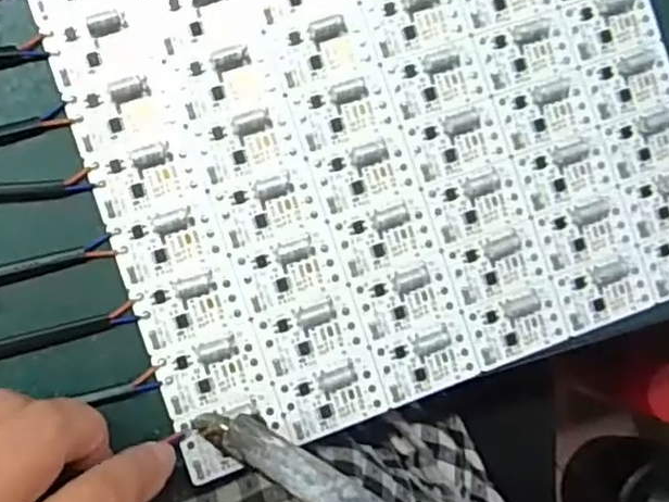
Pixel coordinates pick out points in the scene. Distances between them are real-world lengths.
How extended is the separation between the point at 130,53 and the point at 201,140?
0.042 metres

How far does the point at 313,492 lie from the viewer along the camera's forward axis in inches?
8.59

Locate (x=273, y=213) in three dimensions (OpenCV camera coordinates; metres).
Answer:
(-0.024, -0.015, 0.266)

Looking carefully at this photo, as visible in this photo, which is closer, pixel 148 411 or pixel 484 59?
pixel 148 411

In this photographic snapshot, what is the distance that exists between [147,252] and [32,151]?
0.056 meters

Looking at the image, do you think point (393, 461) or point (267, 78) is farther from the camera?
point (393, 461)

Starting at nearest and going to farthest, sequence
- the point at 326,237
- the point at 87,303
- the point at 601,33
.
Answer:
the point at 87,303 < the point at 326,237 < the point at 601,33

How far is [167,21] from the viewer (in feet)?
0.827

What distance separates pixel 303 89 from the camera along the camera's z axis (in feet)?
0.877

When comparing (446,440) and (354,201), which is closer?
(354,201)

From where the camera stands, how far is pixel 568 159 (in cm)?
29.9

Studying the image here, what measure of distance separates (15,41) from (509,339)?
8.77 inches

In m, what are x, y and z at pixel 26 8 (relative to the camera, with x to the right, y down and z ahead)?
(-0.112, -0.089, 0.238)

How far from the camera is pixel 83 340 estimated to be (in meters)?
0.249

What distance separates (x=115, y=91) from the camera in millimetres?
242

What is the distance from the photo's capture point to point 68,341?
247 mm

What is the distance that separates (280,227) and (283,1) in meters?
0.087

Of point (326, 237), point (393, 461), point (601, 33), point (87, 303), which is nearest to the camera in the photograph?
point (87, 303)

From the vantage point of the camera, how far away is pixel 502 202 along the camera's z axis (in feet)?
0.960

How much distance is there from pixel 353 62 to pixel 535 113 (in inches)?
3.09

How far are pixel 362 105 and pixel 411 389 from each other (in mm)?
112

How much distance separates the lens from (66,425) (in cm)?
20.2

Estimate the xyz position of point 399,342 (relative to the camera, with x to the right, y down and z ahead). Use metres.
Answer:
(0.024, 0.035, 0.281)
